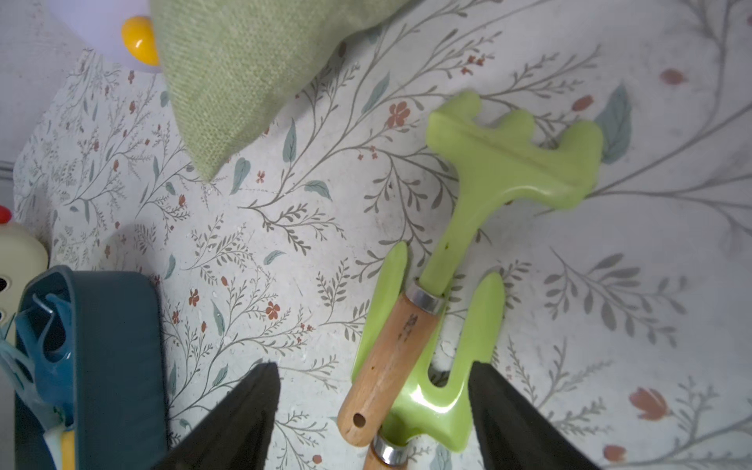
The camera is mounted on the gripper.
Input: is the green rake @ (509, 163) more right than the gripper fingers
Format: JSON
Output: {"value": true}
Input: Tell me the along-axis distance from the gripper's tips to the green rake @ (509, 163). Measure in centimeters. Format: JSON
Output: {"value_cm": 5.2}
